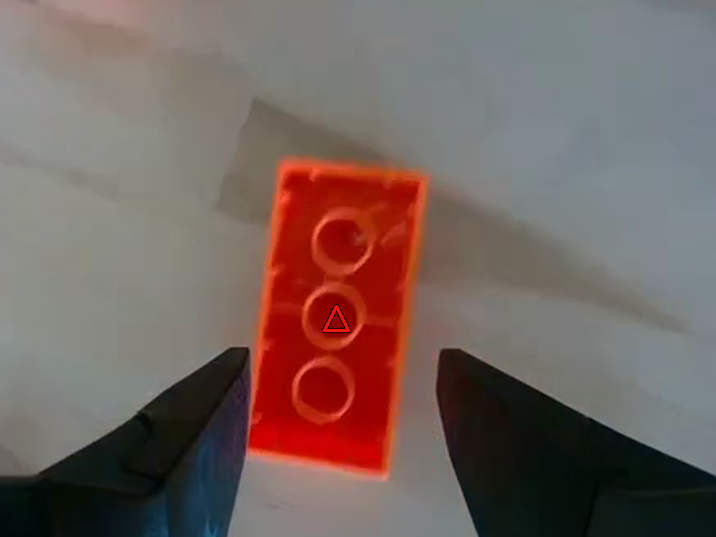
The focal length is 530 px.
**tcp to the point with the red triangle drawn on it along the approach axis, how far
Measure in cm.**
1.0 centimetres

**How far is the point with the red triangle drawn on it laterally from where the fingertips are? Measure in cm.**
0.3 centimetres left

